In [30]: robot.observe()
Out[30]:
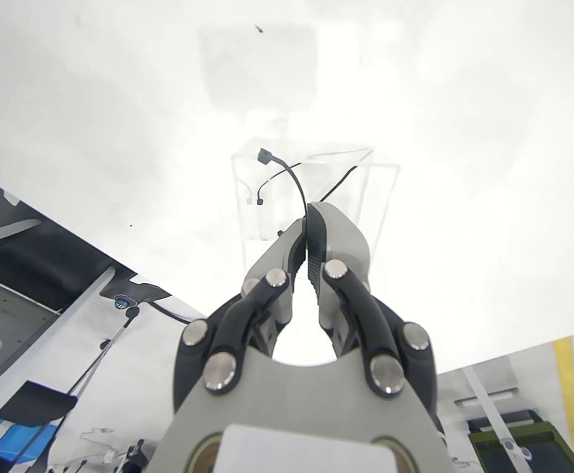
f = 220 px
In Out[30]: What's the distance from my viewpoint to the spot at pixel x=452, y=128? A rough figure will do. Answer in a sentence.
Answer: The camera sees the spot at pixel x=452, y=128 at a depth of 132 mm.
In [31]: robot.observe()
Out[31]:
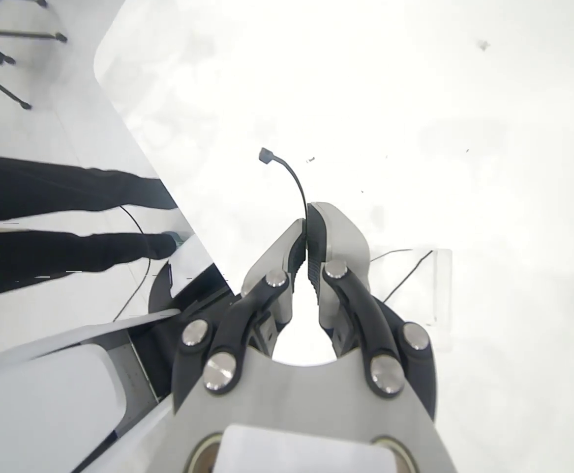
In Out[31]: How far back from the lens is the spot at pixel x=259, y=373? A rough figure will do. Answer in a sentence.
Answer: Seen from the camera, the spot at pixel x=259, y=373 lies at a depth of 65 mm.
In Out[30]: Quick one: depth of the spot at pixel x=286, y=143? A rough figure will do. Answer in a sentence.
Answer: In camera coordinates, the spot at pixel x=286, y=143 has a depth of 149 mm.
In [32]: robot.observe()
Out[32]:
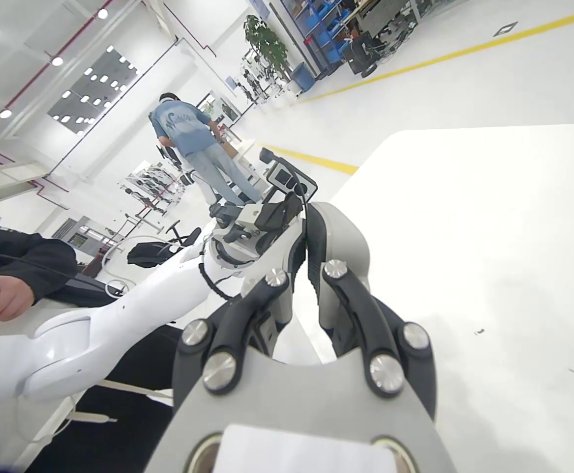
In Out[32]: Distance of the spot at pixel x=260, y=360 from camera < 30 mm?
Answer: No
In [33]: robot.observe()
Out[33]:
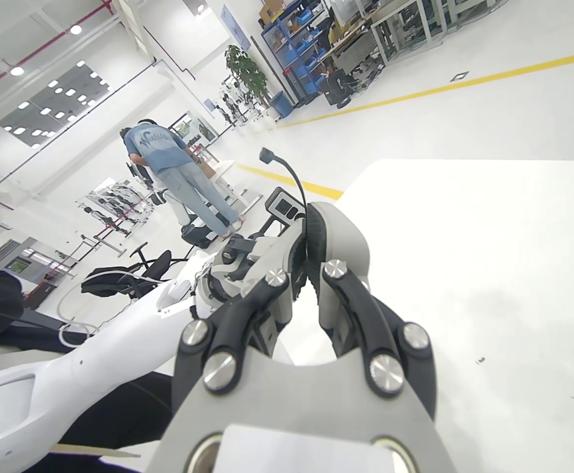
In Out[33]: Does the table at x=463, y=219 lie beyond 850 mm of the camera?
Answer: No
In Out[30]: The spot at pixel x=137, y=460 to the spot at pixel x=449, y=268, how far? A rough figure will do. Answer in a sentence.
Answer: The spot at pixel x=137, y=460 and the spot at pixel x=449, y=268 are 3939 mm apart.
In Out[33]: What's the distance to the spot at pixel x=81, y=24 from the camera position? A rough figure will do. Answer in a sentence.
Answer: From where the picture was taken, the spot at pixel x=81, y=24 is about 4508 mm away.
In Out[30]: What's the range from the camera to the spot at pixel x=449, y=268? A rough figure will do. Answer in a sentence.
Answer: The camera is separated from the spot at pixel x=449, y=268 by 204 mm.
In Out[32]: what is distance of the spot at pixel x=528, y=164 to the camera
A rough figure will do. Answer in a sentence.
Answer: The spot at pixel x=528, y=164 appears at a camera distance of 330 mm.
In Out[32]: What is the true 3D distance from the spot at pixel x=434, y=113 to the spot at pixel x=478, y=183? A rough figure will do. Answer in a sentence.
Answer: The spot at pixel x=478, y=183 lies at a distance from the spot at pixel x=434, y=113 of about 1730 mm.
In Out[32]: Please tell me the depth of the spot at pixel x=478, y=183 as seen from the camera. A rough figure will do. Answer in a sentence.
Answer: As far as I can tell, the spot at pixel x=478, y=183 is 376 mm from the camera.
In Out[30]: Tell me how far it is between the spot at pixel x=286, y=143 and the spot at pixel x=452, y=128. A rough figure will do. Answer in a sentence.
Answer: In the real scene, the spot at pixel x=286, y=143 and the spot at pixel x=452, y=128 are separated by 113 mm, point to point.
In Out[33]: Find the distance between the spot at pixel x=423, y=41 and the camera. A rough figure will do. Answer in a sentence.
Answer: The z-distance from the camera to the spot at pixel x=423, y=41 is 2803 mm.
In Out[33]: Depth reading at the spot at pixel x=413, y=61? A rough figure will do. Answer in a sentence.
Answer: Seen from the camera, the spot at pixel x=413, y=61 lies at a depth of 2719 mm.
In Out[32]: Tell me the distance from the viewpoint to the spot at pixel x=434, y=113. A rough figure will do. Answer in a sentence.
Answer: The camera sees the spot at pixel x=434, y=113 at a depth of 1591 mm.
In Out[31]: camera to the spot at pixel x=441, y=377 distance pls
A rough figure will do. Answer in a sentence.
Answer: As far as I can tell, the spot at pixel x=441, y=377 is 231 mm from the camera.
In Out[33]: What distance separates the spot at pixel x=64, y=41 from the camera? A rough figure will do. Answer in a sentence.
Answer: From the lens, the spot at pixel x=64, y=41 is about 4517 mm away.
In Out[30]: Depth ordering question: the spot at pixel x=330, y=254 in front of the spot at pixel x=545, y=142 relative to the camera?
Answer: Yes
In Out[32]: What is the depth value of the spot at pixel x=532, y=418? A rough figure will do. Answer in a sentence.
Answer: The estimated depth of the spot at pixel x=532, y=418 from the camera is 217 mm.
